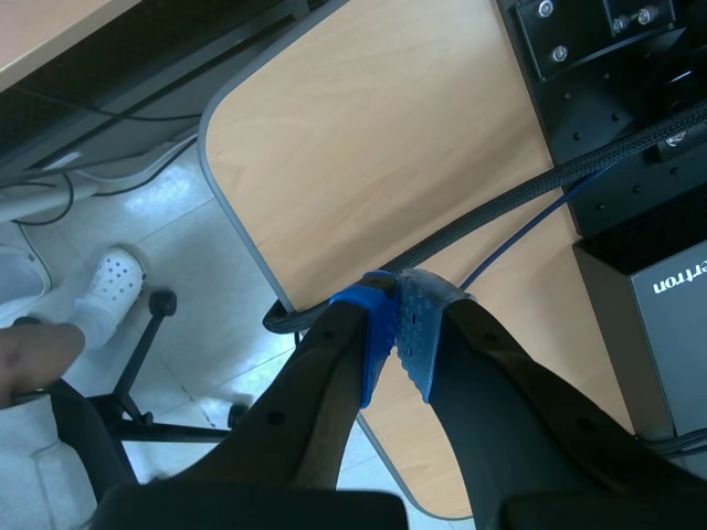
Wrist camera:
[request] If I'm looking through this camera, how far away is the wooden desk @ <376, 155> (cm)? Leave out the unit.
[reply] 32.7
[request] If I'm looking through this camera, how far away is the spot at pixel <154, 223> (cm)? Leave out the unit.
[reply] 101.8
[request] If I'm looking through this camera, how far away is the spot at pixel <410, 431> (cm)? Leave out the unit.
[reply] 41.5
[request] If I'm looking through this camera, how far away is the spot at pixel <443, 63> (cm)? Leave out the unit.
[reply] 30.7
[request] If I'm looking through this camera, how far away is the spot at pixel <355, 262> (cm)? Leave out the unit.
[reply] 35.5
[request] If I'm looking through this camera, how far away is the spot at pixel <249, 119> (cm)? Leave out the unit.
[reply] 31.5
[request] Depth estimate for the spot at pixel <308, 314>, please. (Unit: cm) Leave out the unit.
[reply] 35.0
